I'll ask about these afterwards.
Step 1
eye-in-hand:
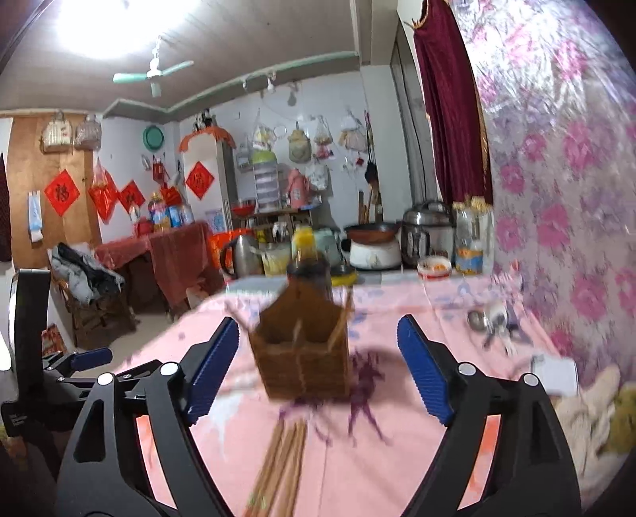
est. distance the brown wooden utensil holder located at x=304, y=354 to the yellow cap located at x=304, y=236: 0.183 metres
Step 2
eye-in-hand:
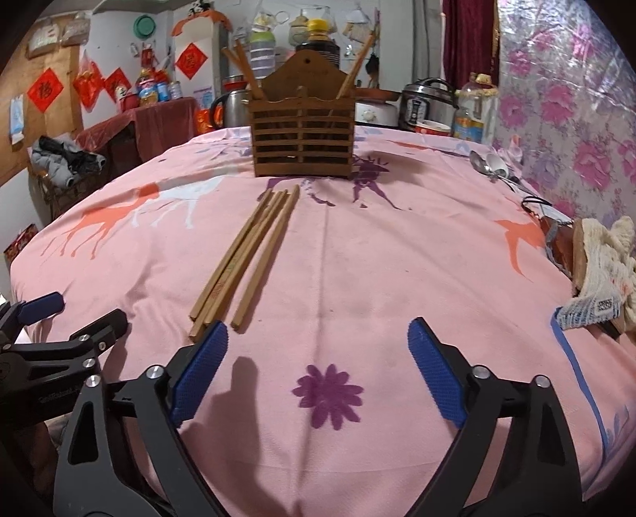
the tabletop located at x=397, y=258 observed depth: 0.184 metres
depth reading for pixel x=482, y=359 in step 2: 0.109 metres
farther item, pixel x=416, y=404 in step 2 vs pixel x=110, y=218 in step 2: pixel x=110, y=218 in step 2
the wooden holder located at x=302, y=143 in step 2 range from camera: 0.307 metres
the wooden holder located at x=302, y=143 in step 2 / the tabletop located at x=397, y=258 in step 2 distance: 0.214 metres
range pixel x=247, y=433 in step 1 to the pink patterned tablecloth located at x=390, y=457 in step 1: 0.213 metres
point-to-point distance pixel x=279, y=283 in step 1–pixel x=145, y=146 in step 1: 2.837 metres
